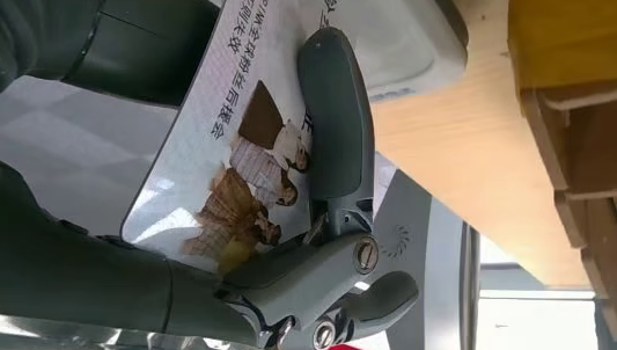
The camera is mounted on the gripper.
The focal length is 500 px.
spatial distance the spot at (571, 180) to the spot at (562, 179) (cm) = 0.4
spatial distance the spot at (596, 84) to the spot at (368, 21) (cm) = 7.3
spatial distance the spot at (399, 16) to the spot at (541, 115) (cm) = 5.7
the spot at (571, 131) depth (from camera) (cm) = 14.6
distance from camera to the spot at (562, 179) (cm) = 13.9
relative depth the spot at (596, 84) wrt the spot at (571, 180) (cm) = -2.6
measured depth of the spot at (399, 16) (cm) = 15.8
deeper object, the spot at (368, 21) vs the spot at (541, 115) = spot at (368, 21)
